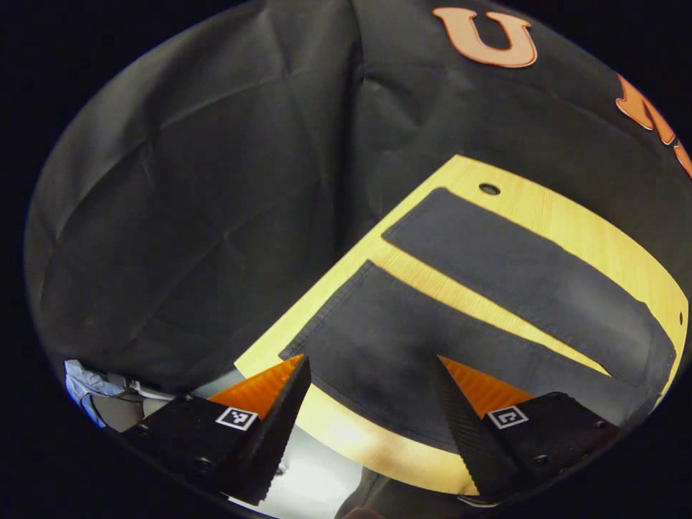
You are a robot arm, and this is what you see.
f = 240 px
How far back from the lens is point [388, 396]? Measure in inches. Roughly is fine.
8

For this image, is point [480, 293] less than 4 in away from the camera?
No.

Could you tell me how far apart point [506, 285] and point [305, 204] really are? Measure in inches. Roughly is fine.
25

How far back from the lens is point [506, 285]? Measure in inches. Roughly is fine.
10

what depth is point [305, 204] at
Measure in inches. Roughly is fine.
28

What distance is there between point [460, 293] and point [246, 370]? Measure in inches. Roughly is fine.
12

